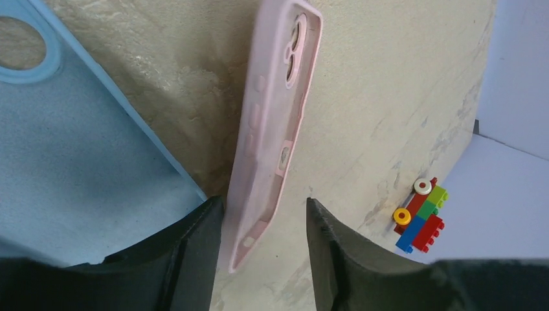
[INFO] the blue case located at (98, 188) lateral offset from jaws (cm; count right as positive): -7.6
